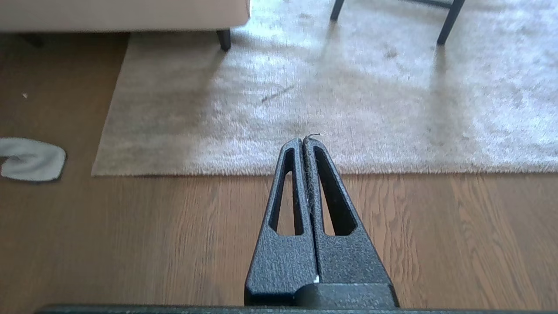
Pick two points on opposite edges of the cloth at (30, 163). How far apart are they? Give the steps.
Physical span ~ 11.2 cm
Endpoints: (29, 181), (33, 140)
Apparent span = sqrt((33 - 29)**2 + (181 - 140)**2) = 41 px
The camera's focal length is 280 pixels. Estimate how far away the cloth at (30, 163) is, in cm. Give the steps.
Distance = focal length * physical span / apparent span = 280 * 11.2 / 41 = 76.5 cm
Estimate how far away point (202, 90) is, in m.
0.86
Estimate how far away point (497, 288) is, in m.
0.64
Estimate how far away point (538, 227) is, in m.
0.71
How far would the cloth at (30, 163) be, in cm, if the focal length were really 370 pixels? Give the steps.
Distance = focal length * physical span / apparent span = 370 * 11.2 / 41 = 101.1 cm
